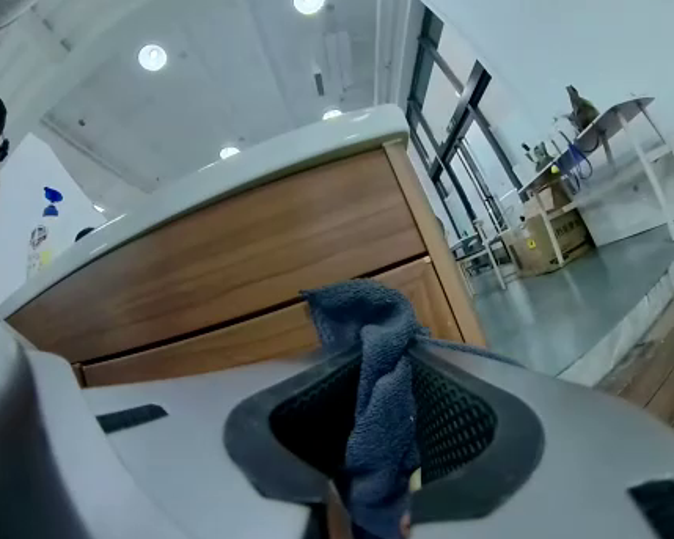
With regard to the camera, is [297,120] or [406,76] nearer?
[406,76]

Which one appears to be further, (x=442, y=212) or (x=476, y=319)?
(x=442, y=212)

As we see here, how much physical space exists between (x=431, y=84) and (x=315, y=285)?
517.9cm

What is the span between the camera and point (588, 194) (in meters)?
1.09

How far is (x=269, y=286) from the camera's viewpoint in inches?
5.11

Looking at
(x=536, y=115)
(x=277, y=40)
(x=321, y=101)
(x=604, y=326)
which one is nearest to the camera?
(x=604, y=326)

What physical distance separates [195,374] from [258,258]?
7.6 cm

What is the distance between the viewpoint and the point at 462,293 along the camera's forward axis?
11.1cm

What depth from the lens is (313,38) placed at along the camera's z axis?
3400mm

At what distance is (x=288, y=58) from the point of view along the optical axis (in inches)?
148.13

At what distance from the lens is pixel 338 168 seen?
0.436 feet

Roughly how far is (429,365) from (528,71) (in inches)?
110.46

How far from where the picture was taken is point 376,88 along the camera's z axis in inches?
174.80

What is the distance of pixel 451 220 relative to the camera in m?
4.75

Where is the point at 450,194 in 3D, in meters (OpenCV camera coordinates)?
(2.397, -1.604, 4.518)

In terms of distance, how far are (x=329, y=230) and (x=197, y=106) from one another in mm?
6271

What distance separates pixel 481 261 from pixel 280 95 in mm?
5621

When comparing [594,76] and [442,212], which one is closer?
[594,76]

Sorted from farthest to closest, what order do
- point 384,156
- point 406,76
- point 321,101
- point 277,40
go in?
point 321,101 > point 406,76 > point 277,40 > point 384,156

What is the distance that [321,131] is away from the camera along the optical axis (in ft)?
0.43

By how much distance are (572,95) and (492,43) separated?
5.889 ft

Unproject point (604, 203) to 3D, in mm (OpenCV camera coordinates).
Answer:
(1998, -434, 1047)

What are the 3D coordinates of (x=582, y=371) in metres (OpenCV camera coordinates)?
(0.591, 0.295, 0.392)
